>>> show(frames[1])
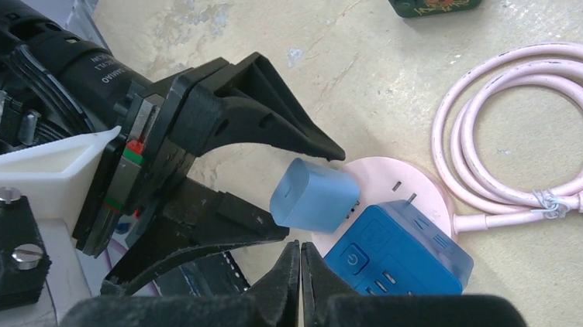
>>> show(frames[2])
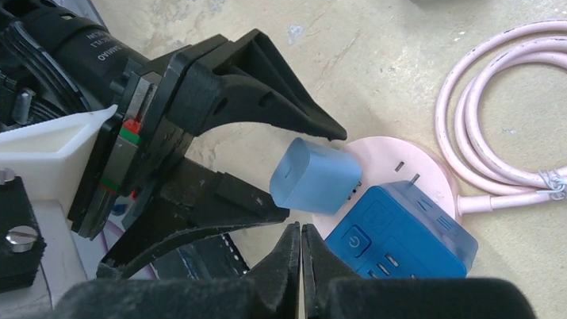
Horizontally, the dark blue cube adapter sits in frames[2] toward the right.
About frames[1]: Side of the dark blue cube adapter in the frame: right.
